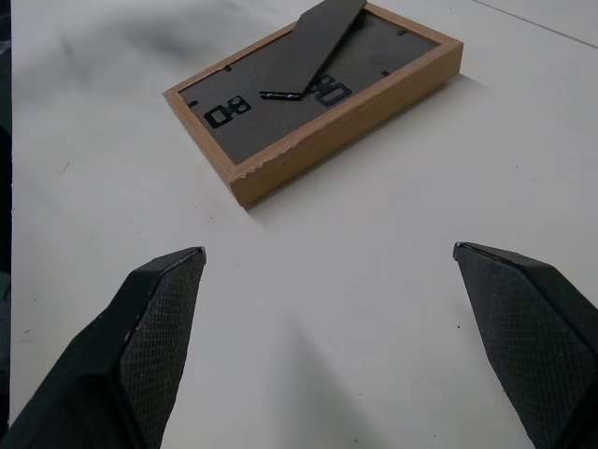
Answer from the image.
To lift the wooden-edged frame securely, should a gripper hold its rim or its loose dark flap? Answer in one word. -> Rim
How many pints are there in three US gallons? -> There are 24 US pints in three US gallons.
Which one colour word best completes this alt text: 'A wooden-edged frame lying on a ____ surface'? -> White
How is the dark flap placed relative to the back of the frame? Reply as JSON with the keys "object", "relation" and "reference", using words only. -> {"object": "dark flap", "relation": "on", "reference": "back of the frame"}
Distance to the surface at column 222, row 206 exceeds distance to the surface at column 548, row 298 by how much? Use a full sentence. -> Relative to the camera, the surface at column 222, row 206 is deeper than the surface at column 548, row 298 by 149 mm.
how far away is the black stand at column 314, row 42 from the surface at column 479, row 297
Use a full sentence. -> The real-world distance between the surface at column 479, row 297 and the black stand at column 314, row 42 is approximately 217 mm.
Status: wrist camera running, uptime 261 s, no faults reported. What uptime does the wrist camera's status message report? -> The wrist camera reports an uptime of 261 s.
